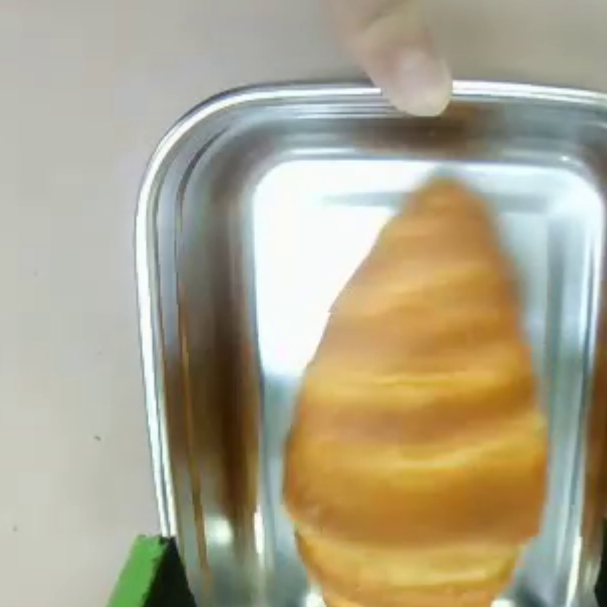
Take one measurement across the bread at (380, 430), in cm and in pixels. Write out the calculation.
Physical span ≈ 6.3 cm
Endpoints: (291, 430), (545, 430)
Span in pixels = 545 − 291 = 254 px
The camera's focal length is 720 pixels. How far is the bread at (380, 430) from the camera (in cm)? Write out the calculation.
Depth = focal length × physical span ÷ span in pixels = 720 × 6.3 ÷ 254 = 17.9 cm
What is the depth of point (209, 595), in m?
0.20
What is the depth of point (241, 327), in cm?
20.4
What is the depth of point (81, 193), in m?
0.20
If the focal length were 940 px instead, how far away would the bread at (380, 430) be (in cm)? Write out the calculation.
Depth = focal length × physical span ÷ span in pixels = 940 × 6.3 ÷ 254 = 23.3 cm
